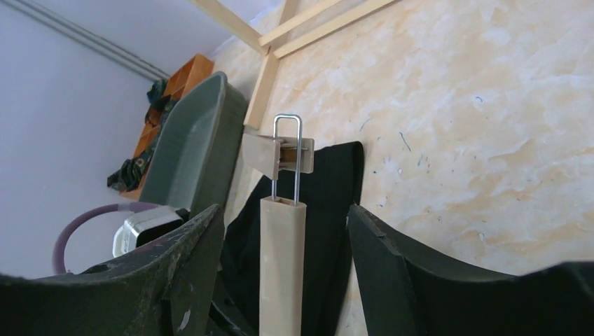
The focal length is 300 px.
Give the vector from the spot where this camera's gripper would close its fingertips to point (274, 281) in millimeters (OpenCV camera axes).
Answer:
(-10, 49, 40)

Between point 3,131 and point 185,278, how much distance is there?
0.87 metres

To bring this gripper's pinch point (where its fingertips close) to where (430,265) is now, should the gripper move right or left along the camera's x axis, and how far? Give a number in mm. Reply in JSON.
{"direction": "right", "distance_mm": 37}

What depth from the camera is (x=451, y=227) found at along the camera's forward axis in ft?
0.72

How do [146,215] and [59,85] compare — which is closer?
[146,215]

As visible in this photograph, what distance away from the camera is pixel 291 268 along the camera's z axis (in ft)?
0.59

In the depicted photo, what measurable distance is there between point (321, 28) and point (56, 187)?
2.399 ft

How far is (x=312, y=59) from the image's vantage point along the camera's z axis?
0.43m

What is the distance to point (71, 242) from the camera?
0.73m

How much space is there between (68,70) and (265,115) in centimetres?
64.1

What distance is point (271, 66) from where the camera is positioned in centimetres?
49.1

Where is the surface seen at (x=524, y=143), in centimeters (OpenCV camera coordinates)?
(15.4, -1.8, 20.3)

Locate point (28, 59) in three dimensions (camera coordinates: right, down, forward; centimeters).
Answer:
(-64.8, -26.6, 72.1)

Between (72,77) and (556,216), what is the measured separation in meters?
0.99

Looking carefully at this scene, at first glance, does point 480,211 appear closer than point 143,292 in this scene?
No

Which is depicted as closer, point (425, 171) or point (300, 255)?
point (300, 255)

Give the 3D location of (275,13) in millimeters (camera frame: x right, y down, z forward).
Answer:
(-43, -308, 593)

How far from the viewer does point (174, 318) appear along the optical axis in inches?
3.31

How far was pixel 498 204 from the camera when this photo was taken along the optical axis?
0.662 ft

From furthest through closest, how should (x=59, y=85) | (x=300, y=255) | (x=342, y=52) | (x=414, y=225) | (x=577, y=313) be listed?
(x=59, y=85)
(x=342, y=52)
(x=414, y=225)
(x=300, y=255)
(x=577, y=313)

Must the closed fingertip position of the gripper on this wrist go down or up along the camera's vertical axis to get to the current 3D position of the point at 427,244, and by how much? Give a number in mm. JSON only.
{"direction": "down", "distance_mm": 35}

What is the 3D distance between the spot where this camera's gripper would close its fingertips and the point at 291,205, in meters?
0.03

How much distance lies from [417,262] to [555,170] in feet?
0.56

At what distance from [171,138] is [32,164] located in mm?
363

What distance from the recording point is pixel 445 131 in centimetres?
24.8

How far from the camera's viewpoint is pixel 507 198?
0.20 metres

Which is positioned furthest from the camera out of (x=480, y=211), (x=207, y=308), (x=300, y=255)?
(x=480, y=211)
